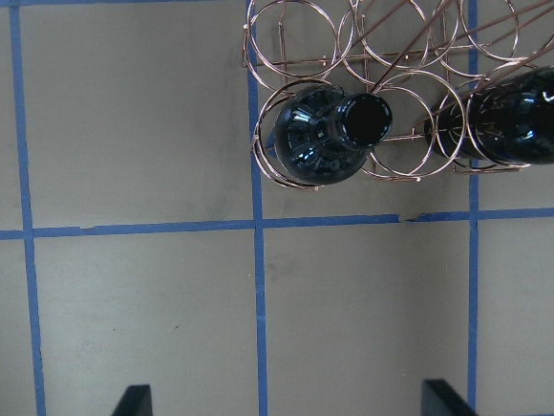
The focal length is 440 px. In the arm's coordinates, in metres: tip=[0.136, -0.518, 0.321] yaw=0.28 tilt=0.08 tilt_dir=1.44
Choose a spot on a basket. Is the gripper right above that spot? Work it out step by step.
Basket: at (401, 57)
Where the gripper would land: (253, 275)
Error right in the image ≈ 0.159 m
Error up in the image ≈ 0.230 m
Image right, in the arm's axes = (cos(yaw), sin(yaw)) = (cos(0.28), sin(0.28)) = (0.961, 0.276)
Image up, in the arm's axes = (-sin(yaw), cos(yaw)) = (-0.276, 0.961)
Move = error right · image right + error up · image up = 0.159 · (0.961, 0.276) + 0.230 · (-0.276, 0.961) = (0.089, 0.265) m
Target = tip + move = (0.136, -0.518) + (0.089, 0.265) = (0.225, -0.253) m
Length of the move = √(0.089² + 0.265²) = 0.280 m
Lined up (within 0.02 m)? 0.280 ≥ 0.02, so no
